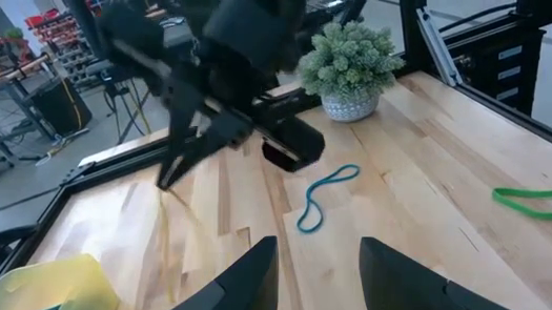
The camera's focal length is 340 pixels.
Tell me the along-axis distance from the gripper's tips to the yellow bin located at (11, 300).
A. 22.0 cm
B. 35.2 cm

A

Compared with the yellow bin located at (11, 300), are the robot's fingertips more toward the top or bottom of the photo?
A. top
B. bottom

A

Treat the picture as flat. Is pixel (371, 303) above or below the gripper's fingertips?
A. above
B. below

B

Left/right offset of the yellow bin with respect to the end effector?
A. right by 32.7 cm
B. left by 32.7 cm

B

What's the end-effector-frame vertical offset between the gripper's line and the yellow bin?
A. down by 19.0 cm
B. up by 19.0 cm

A

